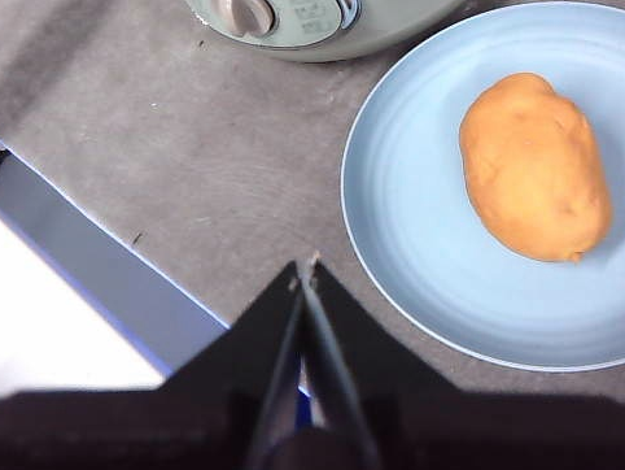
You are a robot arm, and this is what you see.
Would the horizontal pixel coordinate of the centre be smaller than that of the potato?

yes

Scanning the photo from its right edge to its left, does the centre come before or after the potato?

after

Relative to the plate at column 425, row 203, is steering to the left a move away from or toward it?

away from

